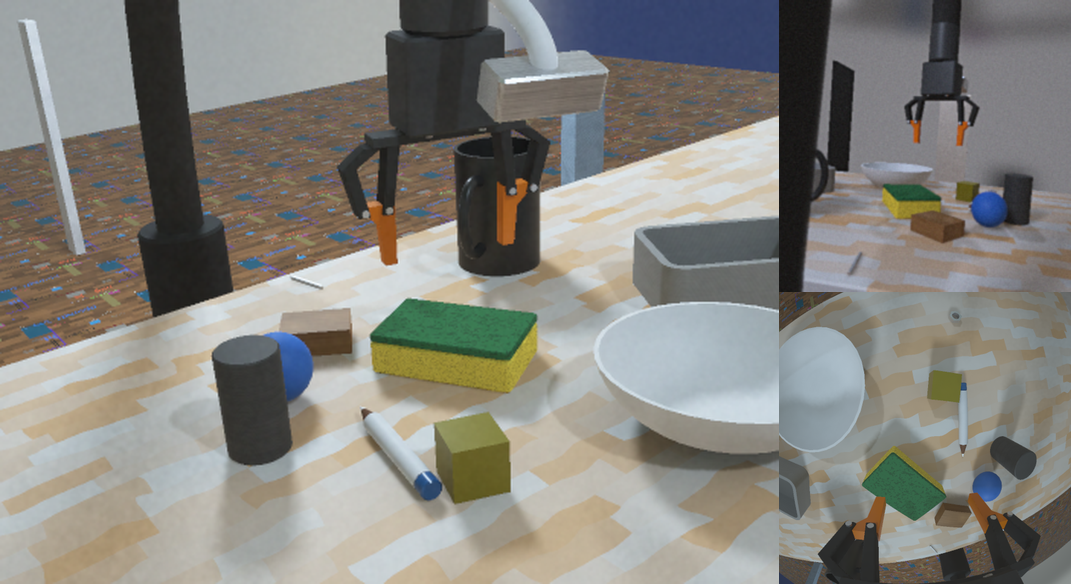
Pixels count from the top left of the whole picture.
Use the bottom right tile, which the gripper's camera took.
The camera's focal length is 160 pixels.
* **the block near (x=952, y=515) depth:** 247 mm
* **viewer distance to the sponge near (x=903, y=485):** 204 mm
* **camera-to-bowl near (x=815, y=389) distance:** 176 mm
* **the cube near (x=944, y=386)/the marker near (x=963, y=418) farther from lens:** the marker
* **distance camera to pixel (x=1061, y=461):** 283 mm
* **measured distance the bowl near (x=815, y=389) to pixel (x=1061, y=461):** 528 mm
